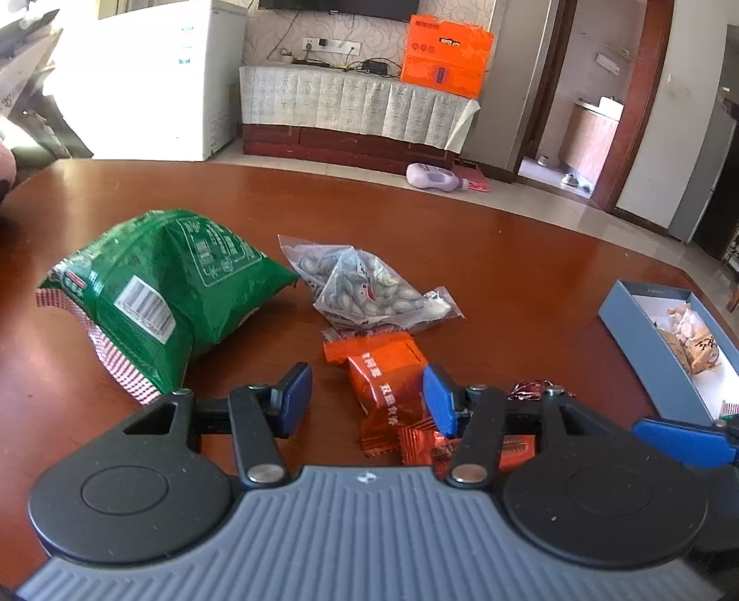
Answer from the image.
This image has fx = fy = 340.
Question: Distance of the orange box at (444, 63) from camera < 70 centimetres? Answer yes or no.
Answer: No.

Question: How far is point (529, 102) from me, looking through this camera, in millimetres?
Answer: 1845 millimetres or so.

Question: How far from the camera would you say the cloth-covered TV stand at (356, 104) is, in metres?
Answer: The cloth-covered TV stand at (356, 104) sits about 1.584 metres away.

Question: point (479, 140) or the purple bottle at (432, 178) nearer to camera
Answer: the purple bottle at (432, 178)

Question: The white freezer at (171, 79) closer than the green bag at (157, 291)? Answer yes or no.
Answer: No.

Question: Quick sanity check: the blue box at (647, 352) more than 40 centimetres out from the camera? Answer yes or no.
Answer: No.

